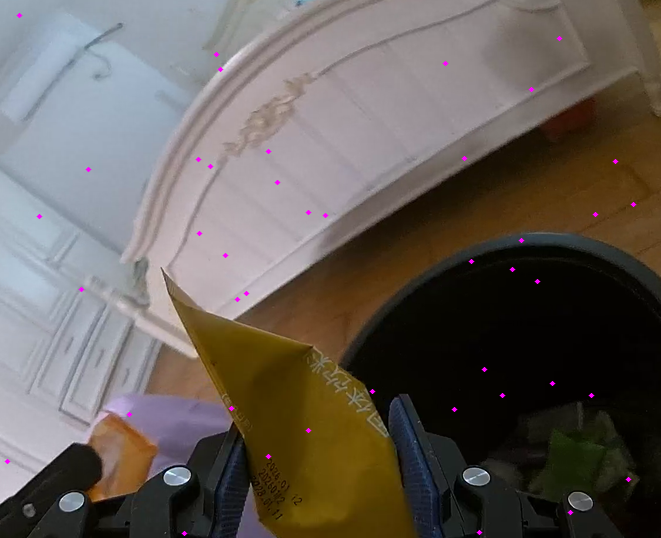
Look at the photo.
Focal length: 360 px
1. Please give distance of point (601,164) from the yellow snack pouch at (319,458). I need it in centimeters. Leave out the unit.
100.7
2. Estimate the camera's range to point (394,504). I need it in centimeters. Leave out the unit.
9.0
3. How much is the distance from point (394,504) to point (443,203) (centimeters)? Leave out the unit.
110.1
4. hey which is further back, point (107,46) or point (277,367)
point (107,46)
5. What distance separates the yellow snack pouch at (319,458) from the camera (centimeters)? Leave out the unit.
9.0
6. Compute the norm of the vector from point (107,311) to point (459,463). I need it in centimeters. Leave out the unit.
274.1
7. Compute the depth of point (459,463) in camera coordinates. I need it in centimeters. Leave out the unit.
7.7
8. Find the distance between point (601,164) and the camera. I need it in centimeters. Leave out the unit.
72.4
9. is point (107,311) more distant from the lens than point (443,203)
yep
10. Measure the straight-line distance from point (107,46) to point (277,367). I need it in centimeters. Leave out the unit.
352.4
